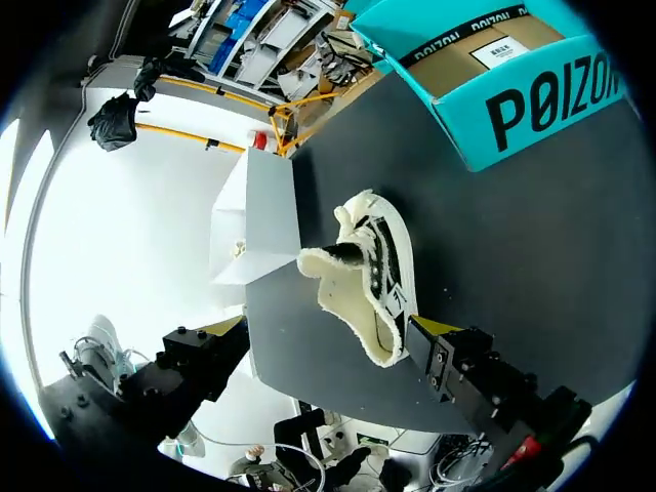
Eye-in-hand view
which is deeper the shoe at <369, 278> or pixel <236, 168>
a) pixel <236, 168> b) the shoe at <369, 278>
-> a)
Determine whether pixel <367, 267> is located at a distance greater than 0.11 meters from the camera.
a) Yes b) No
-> a)
